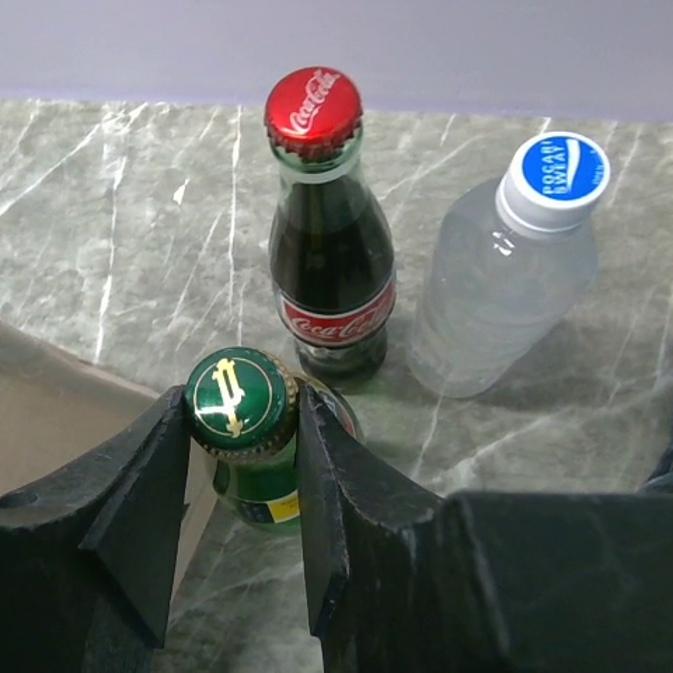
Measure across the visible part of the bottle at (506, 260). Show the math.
Physical span ≈ 6.2 cm
Edges: (452, 206), (562, 316)
Apparent span = √((562 − 452)² + (316 − 206)²) = 156 px
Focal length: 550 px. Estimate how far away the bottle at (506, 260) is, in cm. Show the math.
Distance from the camera = focal length × physical span ÷ apparent span = 550 × 6.2 ÷ 156 = 21.9 cm
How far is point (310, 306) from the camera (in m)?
0.235
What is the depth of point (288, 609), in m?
0.335
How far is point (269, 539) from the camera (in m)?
0.350
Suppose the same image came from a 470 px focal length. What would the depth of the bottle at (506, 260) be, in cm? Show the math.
Distance from the camera = focal length × physical span ÷ apparent span = 470 × 6.2 ÷ 156 = 18.7 cm
